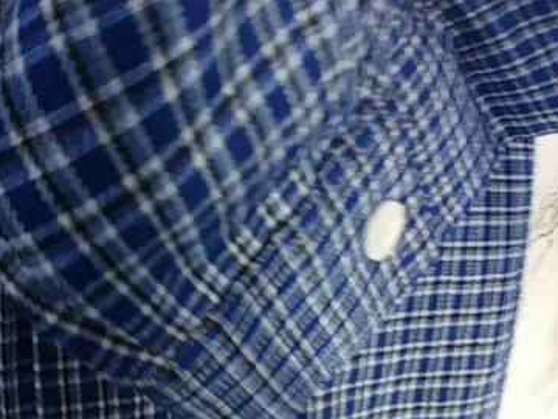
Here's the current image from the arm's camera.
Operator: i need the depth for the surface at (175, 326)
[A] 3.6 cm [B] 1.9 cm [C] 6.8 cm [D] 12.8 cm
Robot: [C]
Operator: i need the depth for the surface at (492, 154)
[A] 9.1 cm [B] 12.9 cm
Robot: [B]
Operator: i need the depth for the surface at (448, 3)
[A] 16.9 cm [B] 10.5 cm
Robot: [B]
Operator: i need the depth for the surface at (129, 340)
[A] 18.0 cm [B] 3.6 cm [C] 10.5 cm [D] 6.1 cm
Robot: [D]
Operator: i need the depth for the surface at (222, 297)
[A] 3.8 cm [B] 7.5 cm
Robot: [B]
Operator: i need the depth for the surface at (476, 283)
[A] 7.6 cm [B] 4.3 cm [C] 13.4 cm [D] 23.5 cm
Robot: [C]
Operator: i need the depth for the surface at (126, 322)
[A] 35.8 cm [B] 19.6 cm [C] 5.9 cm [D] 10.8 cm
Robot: [C]
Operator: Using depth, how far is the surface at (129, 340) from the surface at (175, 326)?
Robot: 0.8 cm.
